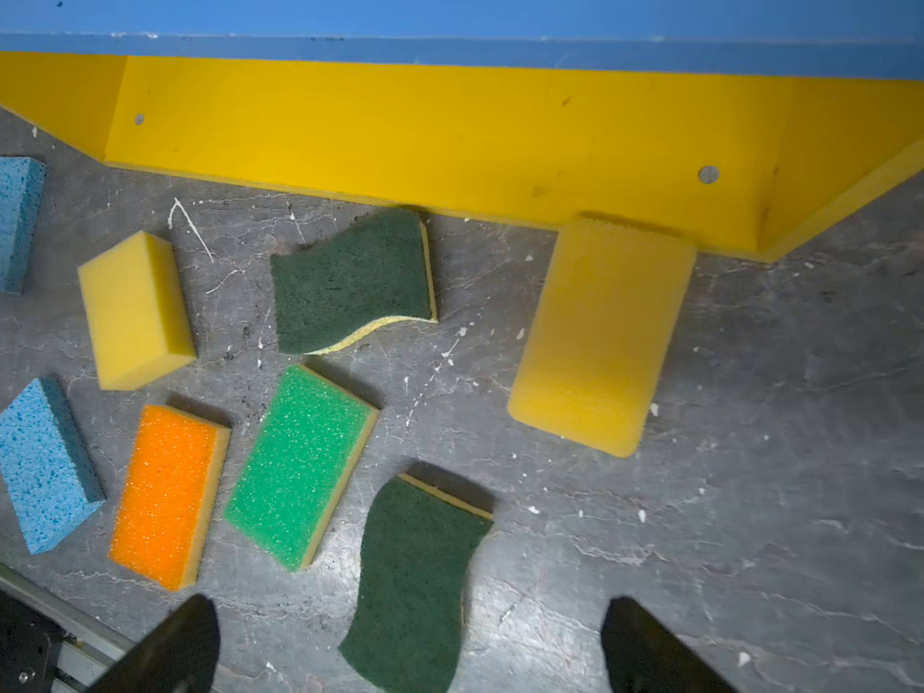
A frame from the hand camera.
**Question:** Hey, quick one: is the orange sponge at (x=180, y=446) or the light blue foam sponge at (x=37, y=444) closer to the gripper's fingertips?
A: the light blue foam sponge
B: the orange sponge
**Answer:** B

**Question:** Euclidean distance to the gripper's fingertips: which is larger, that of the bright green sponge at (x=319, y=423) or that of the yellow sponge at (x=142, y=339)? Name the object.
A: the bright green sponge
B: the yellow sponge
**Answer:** B

